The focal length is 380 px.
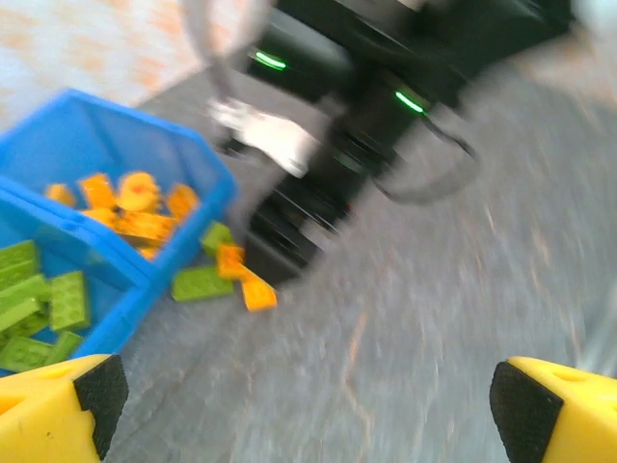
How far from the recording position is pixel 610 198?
48.7 cm

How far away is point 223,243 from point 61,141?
0.252m

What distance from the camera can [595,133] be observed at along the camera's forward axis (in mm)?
555

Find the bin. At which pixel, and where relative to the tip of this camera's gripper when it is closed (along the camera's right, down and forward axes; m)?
(95, 145), offset (-0.287, -0.155, 0.424)

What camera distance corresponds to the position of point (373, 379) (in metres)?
0.369

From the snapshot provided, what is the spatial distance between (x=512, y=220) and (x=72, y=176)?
22.63 inches

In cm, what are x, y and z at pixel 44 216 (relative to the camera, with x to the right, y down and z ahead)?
(-24.1, -1.5, 35.0)

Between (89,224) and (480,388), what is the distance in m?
0.397

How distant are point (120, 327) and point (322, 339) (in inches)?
7.76

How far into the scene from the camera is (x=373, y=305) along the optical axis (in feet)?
1.352

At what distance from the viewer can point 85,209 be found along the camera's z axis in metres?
0.493

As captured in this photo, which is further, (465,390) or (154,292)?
(154,292)

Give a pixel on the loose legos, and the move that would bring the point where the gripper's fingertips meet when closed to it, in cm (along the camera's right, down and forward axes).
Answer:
(201, 283), offset (-11.5, 2.1, 32.6)

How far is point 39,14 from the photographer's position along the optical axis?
47.6 centimetres

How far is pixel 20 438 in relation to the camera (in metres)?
0.061

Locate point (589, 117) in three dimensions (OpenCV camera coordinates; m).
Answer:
(0.439, -0.177, 0.576)

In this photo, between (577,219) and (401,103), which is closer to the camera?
(401,103)

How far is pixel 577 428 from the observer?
0.215ft

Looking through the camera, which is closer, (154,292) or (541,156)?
(154,292)
